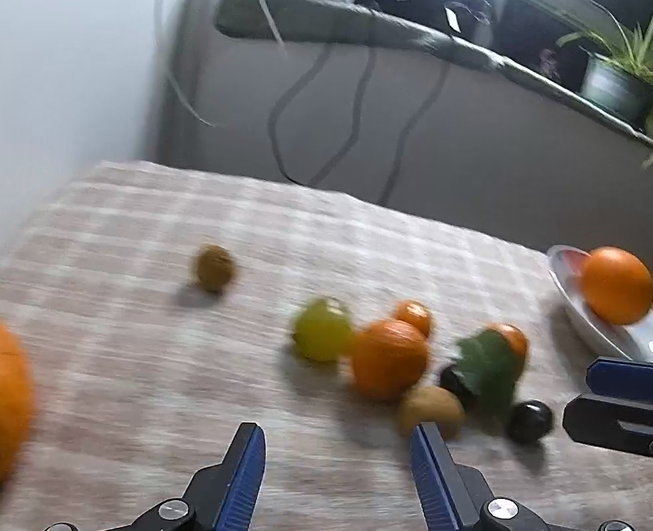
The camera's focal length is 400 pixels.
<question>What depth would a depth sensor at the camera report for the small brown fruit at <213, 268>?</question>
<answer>Roughly 0.218 m</answer>
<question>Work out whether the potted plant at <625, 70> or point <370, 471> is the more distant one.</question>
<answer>The potted plant at <625, 70></answer>
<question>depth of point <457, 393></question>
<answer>Roughly 0.187 m</answer>
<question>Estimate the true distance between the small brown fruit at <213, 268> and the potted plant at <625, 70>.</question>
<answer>Roughly 0.815 m</answer>
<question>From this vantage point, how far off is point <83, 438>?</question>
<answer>Roughly 0.131 m</answer>
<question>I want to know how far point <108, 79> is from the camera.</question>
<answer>Roughly 0.356 m</answer>
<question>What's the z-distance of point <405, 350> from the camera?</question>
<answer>Roughly 0.177 m</answer>
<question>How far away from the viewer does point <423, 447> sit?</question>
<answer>Roughly 0.101 m</answer>
